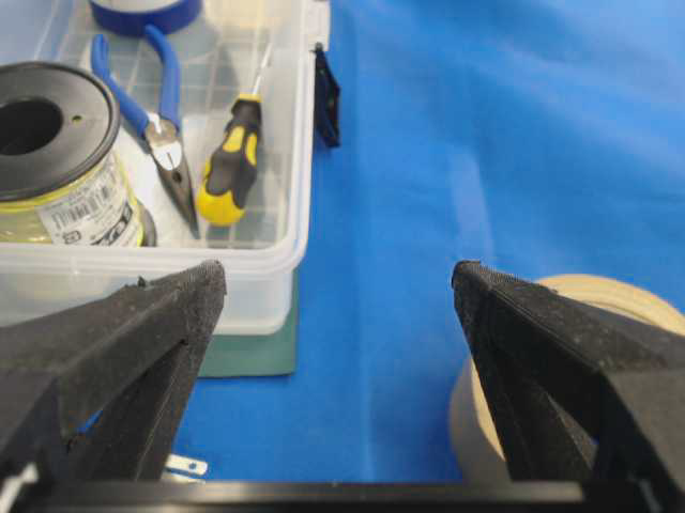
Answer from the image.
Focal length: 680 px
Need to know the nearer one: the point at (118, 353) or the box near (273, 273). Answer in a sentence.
The point at (118, 353) is nearer.
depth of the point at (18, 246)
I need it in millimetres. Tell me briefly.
Estimated at 269 mm.
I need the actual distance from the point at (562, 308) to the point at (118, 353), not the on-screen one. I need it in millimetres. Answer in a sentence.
The distance is about 76 mm.
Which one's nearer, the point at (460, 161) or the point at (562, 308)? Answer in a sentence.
The closer one is the point at (562, 308).
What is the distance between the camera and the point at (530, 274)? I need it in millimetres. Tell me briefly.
Roughly 384 mm.
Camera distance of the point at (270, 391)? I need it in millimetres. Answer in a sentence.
That's 329 mm.
